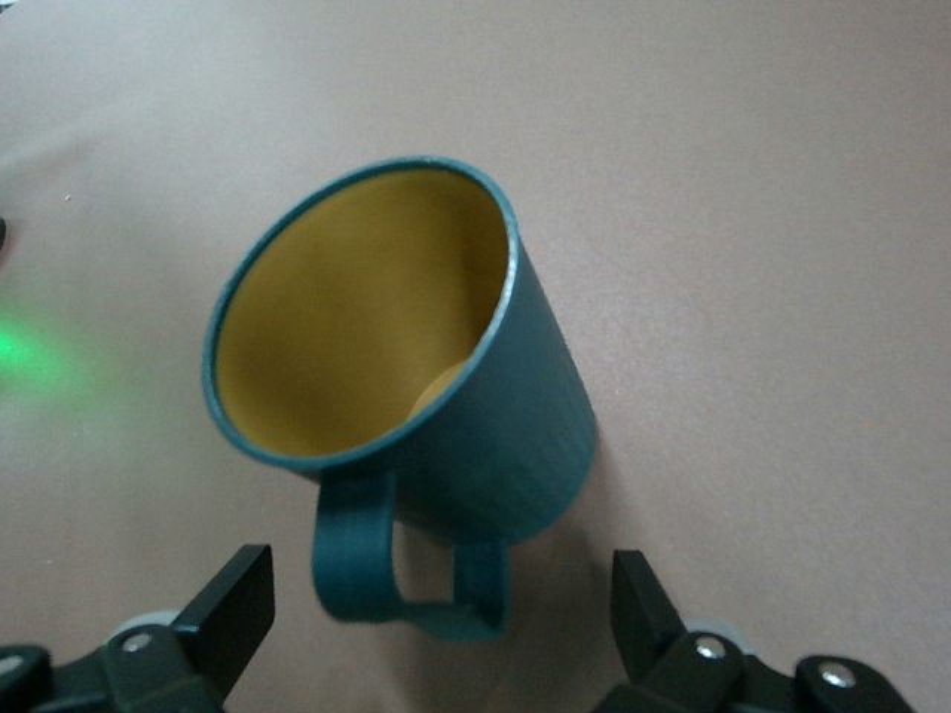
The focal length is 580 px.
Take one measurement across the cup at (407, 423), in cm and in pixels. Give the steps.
Actual size ≈ 12.8 cm
Edges: (313, 194), (493, 634)
Apparent size = sqrt((493 - 313)^2 + (634 - 194)^2) = 475 px
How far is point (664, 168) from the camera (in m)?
0.241
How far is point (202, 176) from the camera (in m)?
0.378
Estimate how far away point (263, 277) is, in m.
0.150
